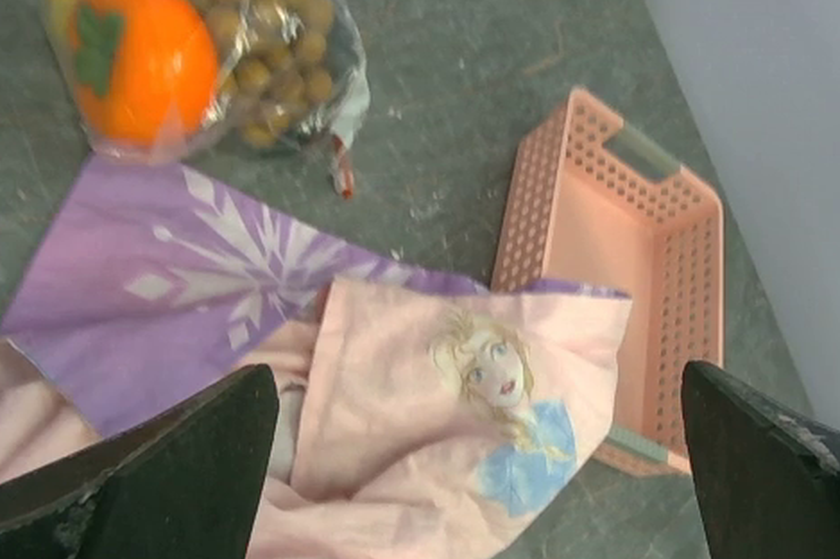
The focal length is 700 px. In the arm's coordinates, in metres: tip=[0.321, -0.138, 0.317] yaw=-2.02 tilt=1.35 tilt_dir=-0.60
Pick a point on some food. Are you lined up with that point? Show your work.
Food: at (144, 60)
Spot straight below the gripper: (151, 512)
Error right in the image ≈ -0.065 m
Error up in the image ≈ 0.192 m
Image right, in the arm's axes = (cos(yaw), sin(yaw)) = (cos(-2.02), sin(-2.02)) = (-0.434, -0.901)
Image up, in the arm's axes = (-sin(yaw), cos(yaw)) = (0.901, -0.434)
Move = error right × image right + error up × image up = -0.065 × (-0.434, -0.901) + 0.192 × (0.901, -0.434) = (0.201, -0.025) m
Goal = tip + move = (0.321, -0.138) + (0.201, -0.025) = (0.522, -0.163) m
Length of the move = √(0.201² + (-0.025)²) = 0.203 m
Lined up (within 0.02 m)? 0.203 ≥ 0.02, so no
